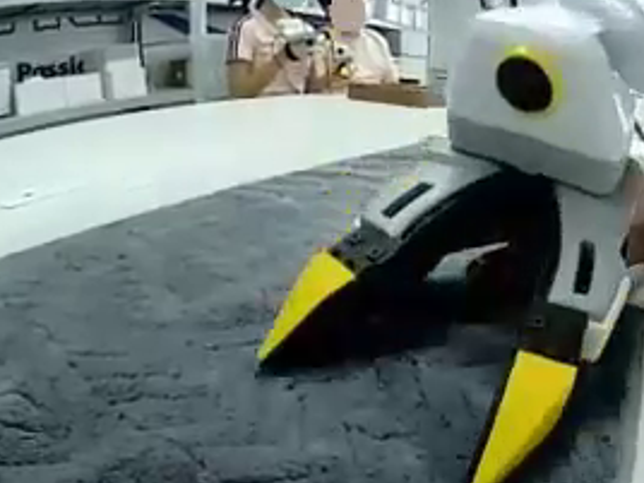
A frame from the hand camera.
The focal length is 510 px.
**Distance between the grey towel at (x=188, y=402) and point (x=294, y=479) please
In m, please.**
My estimate is 0.049 metres.

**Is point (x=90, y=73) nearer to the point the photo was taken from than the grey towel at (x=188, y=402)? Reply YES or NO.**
NO

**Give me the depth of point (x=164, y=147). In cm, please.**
Depth: 63.8 centimetres.

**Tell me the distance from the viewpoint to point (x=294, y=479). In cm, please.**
13.0 centimetres.

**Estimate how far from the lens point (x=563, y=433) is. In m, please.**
It's 0.154 metres away.

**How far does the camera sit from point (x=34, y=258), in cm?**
That's 27.5 centimetres.

